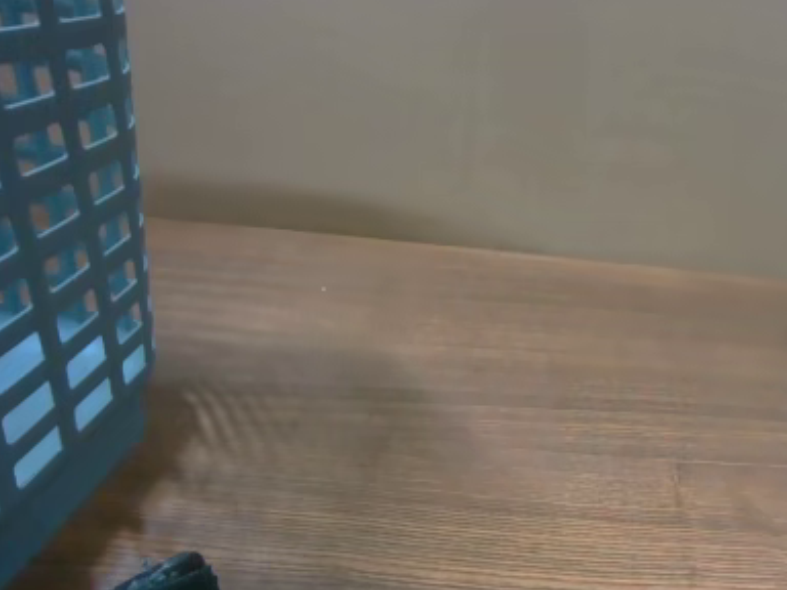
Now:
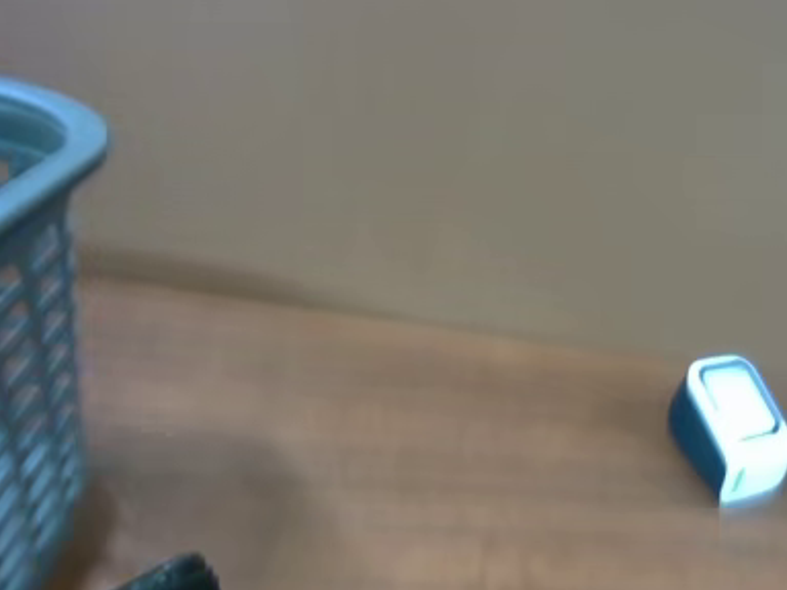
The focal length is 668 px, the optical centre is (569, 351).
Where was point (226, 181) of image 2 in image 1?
[334, 84]
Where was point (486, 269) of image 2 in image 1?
[635, 174]
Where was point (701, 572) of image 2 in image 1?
out of view
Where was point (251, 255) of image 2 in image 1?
[363, 179]
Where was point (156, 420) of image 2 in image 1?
[252, 336]
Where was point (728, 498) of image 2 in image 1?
out of view
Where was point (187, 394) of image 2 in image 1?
[289, 313]
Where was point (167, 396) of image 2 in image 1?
[266, 315]
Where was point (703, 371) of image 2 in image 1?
out of view
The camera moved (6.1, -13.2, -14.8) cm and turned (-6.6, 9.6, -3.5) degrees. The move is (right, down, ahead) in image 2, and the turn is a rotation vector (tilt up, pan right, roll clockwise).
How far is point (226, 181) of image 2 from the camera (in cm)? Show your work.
Same point in image 1: (334, 84)
Lens distortion: small
Without the rotation = (334, 84) rotated by (6.6, -9.6, 3.5) degrees = (202, -56)
Parallax in y = -56 - 181 = -237 px
Pixels from centre = -56 - 351 = -407 px
Depth = (focal length * move down - pixels from centre * move ahead) / parallax = (668 * (-13.2) - (-407) * (-14.8)) / (-237) = (-8817.6 - 6023.6) / (-237) = -14841.2 / (-237) = 62.6 cm
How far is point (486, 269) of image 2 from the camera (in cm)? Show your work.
Same point in image 1: (635, 174)
Lens distortion: small
Without the rotation = (635, 174) rotated by (6.6, -9.6, 3.5) degrees = (537, 91)
Parallax in y = 91 - 269 = -178 px
Pixels from centre = 91 - 351 = -260 px
Depth = (focal length * move down - pixels from centre * move ahead) / parallax = (668 * (-13.2) - (-260) * (-14.8)) / (-178) = (-8817.6 - 3848) / (-178) = -12665.6 / (-178) = 71.2 cm
